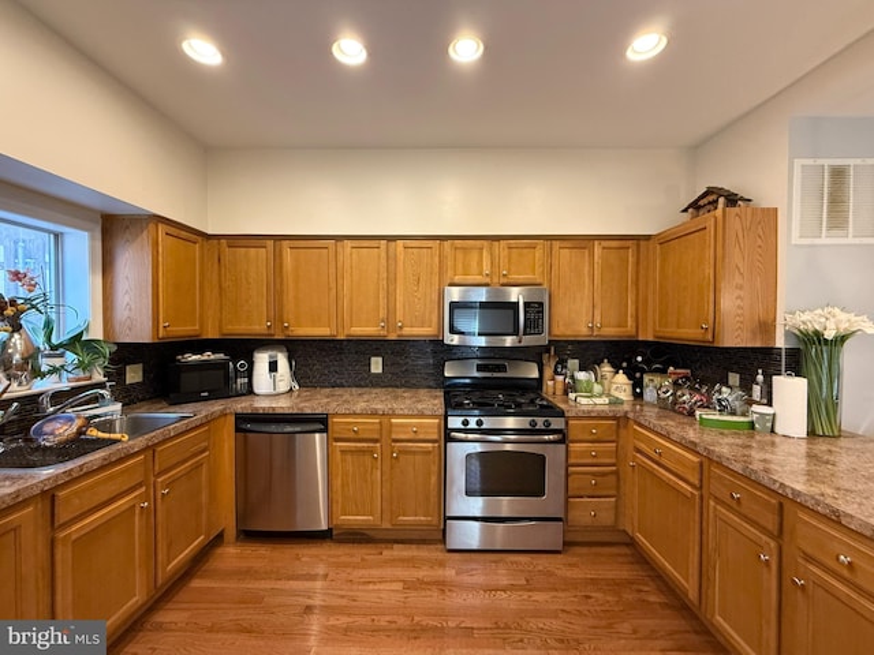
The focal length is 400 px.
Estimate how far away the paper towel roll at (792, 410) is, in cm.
193.6
